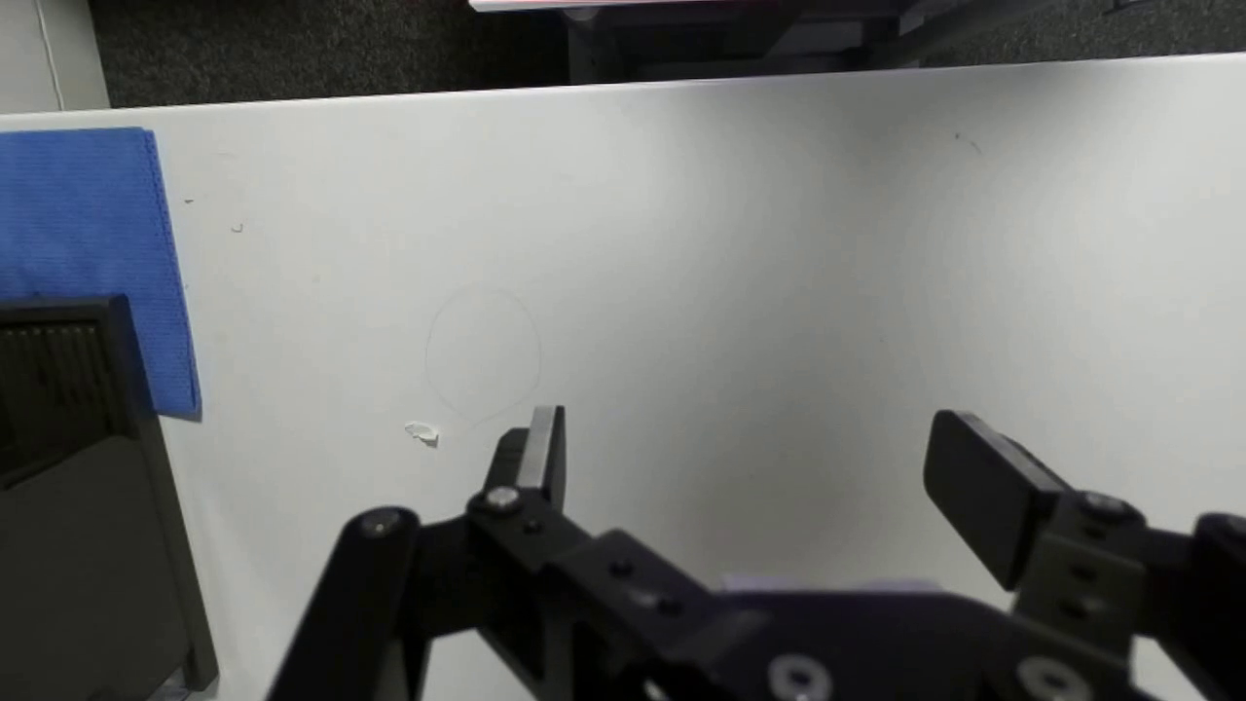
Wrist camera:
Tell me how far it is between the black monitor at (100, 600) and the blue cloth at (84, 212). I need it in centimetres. 26cm
